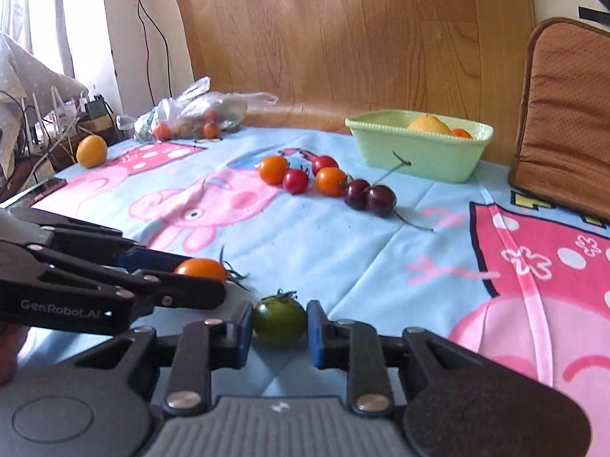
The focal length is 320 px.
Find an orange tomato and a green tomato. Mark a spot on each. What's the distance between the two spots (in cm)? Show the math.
Orange tomato: pixel (200, 269), depth ≈ 18.5 cm
Green tomato: pixel (278, 320), depth ≈ 13.6 cm
Offset in the image plane ≈ 4.9 cm
Depth offset = 18.5 − 13.6 = 4.9 cm
Straight-line distance = √(offset in the image plane² + depth offset²) = √(4.9² + 4.9²) = 6.9 cm
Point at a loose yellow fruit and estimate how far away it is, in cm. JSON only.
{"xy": [92, 151], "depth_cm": 51.8}
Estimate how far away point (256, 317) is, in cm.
14.0
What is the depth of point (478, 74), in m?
0.358
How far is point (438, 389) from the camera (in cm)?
5.4
